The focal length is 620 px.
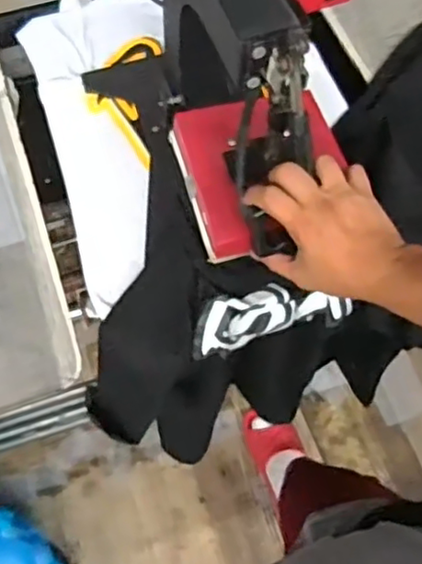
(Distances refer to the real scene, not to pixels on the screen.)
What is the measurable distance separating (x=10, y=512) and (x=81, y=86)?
931mm

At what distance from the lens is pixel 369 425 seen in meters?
1.52

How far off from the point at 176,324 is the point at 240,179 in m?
0.19

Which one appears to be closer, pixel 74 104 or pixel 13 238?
pixel 13 238

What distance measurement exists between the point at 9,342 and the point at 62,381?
0.08 metres

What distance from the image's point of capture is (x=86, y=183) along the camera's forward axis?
827 millimetres

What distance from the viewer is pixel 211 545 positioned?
141.0cm

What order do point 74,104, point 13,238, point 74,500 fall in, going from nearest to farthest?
1. point 13,238
2. point 74,104
3. point 74,500

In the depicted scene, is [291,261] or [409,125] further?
[409,125]

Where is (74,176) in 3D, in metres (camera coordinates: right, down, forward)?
(-0.189, -0.146, 0.835)

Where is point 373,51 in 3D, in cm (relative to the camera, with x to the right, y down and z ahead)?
(25.1, -35.6, 92.7)

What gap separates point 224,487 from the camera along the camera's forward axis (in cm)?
145.3

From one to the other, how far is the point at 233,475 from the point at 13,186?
0.92m

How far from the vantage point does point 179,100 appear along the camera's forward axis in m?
0.80

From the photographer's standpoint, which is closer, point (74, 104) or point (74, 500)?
point (74, 104)

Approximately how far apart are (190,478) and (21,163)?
0.90 m

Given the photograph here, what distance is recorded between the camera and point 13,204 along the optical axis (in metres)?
0.79

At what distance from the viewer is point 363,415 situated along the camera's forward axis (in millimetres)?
1526

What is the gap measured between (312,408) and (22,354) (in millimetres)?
969

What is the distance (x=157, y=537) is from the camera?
1.41 m

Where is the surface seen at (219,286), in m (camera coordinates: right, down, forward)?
(0.008, 0.003, 0.683)

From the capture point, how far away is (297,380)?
120.7cm

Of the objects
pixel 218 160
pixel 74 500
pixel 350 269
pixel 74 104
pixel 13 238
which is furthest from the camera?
pixel 74 500
